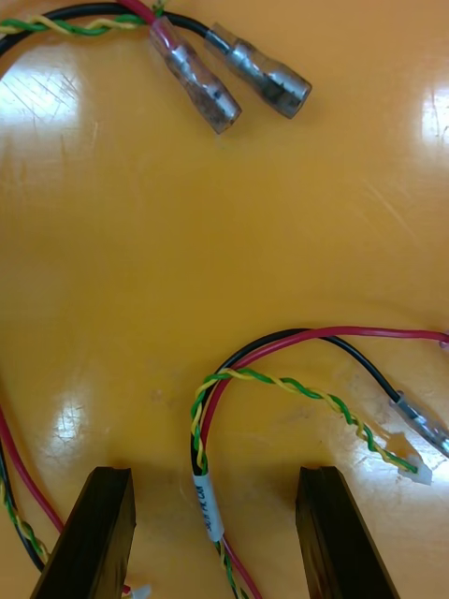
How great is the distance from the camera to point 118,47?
0.07 meters

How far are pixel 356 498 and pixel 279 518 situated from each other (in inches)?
0.90

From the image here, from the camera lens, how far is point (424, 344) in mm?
89

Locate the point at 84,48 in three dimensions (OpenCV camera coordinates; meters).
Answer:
(-0.027, -0.051, 0.074)

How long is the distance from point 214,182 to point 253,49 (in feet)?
0.09

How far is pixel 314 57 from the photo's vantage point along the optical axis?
7.3cm

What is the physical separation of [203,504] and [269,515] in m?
0.02

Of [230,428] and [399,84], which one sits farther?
[230,428]

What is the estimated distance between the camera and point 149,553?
11.1 cm

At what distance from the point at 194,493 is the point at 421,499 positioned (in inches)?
2.50

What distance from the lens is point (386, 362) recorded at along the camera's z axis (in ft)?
0.30

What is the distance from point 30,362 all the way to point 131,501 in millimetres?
46

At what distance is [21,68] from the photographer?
0.07 m

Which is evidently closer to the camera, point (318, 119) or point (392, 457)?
point (318, 119)

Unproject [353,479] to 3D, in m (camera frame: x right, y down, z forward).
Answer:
(0.038, 0.050, 0.101)

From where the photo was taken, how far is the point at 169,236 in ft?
0.28

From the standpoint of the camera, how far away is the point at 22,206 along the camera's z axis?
0.273 ft

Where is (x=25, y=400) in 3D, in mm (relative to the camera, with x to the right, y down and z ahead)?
(-51, 27, 98)

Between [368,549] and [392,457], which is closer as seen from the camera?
[368,549]

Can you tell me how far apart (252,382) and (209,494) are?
0.107ft

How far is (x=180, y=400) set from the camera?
0.10 meters
